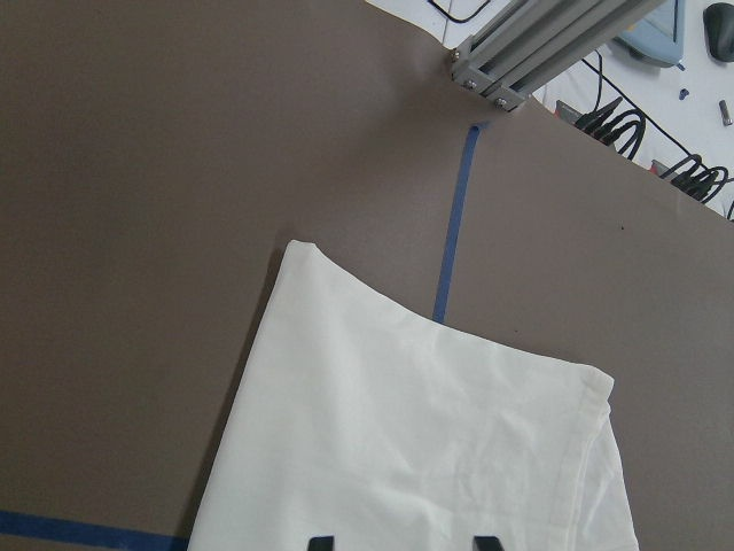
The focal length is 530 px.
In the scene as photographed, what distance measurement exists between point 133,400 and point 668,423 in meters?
0.459

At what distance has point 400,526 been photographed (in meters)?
0.349

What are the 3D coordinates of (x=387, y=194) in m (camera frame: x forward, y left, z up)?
(0.399, -0.015, 0.063)

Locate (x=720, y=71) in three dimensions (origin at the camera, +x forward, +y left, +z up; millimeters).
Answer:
(870, -580, 340)

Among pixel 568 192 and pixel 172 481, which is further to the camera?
pixel 568 192

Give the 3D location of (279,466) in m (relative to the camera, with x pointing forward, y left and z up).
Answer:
(0.322, 0.053, -0.114)

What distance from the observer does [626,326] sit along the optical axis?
0.494 m

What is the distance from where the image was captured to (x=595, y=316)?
0.478m

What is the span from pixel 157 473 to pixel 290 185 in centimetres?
19.5

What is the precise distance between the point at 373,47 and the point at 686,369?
42.2cm

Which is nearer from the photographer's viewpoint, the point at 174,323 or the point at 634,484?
the point at 174,323

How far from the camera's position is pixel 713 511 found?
50.0cm

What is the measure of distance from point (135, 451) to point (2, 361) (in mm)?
82

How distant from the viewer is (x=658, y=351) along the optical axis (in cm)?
50.8

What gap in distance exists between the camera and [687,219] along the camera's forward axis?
0.569 meters

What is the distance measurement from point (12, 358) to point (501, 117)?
0.403 m

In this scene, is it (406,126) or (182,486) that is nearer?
(182,486)

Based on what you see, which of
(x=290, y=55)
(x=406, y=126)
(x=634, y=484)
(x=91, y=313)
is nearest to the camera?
(x=91, y=313)

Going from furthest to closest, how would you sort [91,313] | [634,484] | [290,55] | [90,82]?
1. [634,484]
2. [290,55]
3. [90,82]
4. [91,313]

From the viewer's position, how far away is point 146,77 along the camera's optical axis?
333 millimetres

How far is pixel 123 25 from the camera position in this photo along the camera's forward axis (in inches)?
13.09

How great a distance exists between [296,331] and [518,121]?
286mm

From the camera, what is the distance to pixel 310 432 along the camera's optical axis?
336mm
